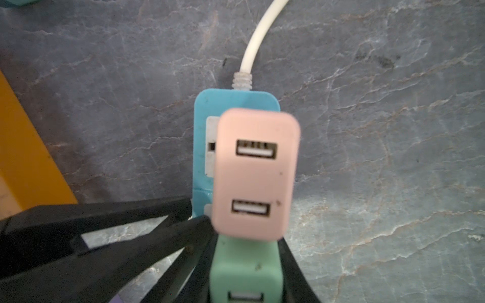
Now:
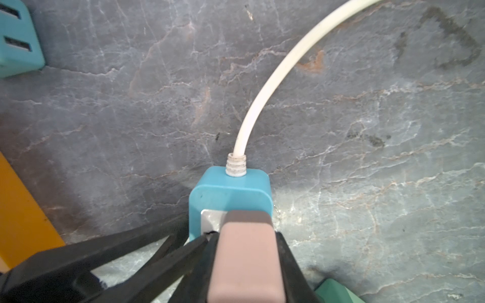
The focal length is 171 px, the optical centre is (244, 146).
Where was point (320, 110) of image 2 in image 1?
[327, 30]
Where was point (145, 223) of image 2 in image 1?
[149, 159]
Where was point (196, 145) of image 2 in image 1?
[203, 71]
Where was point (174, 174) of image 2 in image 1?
[180, 104]
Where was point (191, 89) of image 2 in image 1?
[199, 13]
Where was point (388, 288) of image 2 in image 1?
[403, 228]
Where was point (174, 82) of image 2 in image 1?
[183, 6]
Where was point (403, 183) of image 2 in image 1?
[415, 108]
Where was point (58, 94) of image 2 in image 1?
[69, 23]
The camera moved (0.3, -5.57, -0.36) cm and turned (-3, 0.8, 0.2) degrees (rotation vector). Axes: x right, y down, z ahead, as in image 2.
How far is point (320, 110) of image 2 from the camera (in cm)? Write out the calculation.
Match in image 1: (327, 30)
Lens distortion: small, but non-square pixels can throw off triangulation
Estimated depth ≈ 11.4 cm
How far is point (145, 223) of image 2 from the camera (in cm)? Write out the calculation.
Match in image 1: (149, 159)
Lens distortion: small
Without the rotation = (149, 159) rotated by (3, -0.8, -0.2) degrees = (146, 150)
Parallax in y = 150 - 223 = -73 px
Pixels from centre = 150 - 146 = 4 px
Depth = (focal length · move down - pixels from centre · move ahead) / parallax = (171 · (-5.57) - 4 · (-0.36)) / (-73) = (-952.47 - (-1.44)) / (-73) = -951.03 / (-73) = 13.0 cm
